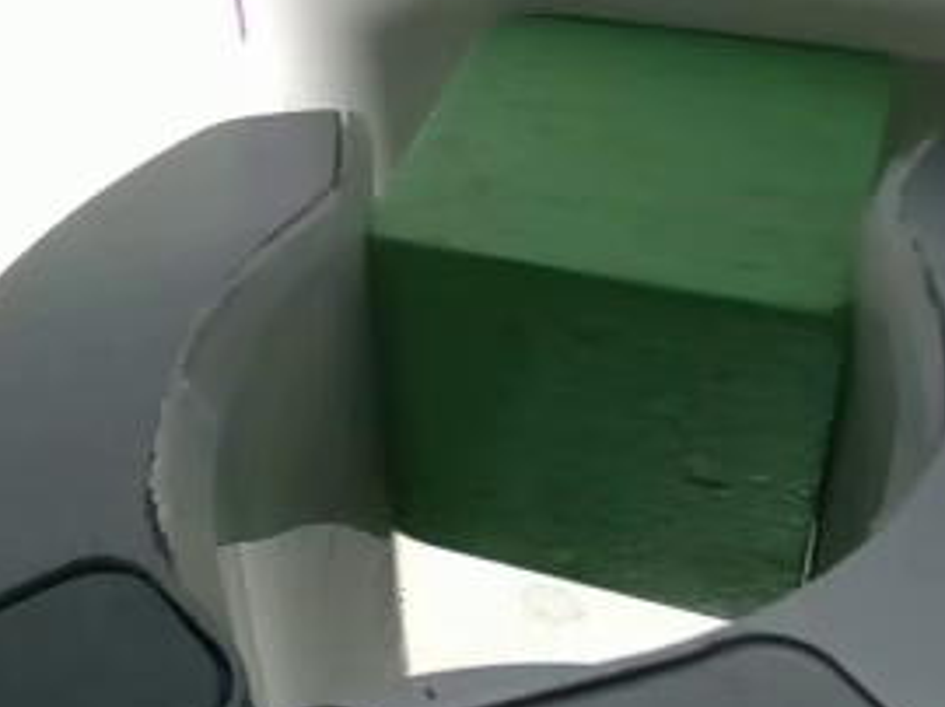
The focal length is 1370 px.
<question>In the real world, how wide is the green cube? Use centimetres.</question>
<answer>3.7 cm.</answer>
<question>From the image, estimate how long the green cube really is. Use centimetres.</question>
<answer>5.3 cm.</answer>
